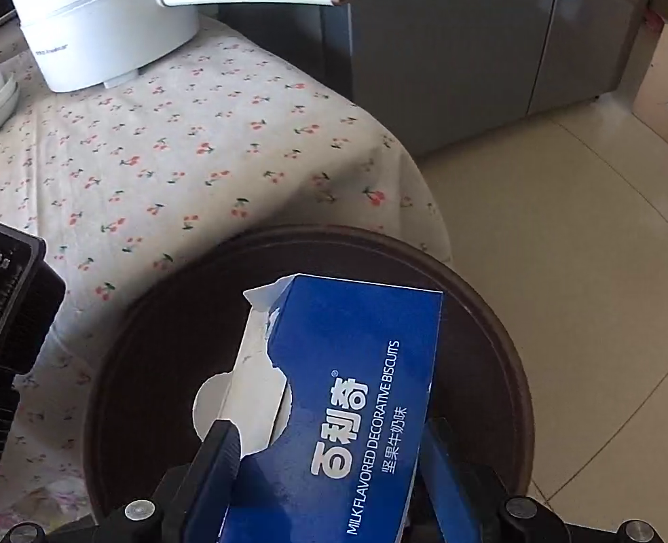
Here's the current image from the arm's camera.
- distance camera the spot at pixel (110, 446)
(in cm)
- ~21.1cm.
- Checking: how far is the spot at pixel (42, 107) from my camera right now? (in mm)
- ~407mm.
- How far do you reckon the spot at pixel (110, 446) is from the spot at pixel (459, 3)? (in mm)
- ~616mm.
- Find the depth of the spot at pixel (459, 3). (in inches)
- ~18.3in.
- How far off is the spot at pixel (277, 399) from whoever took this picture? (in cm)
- ~10.9cm.
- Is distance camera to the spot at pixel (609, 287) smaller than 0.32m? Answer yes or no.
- No.
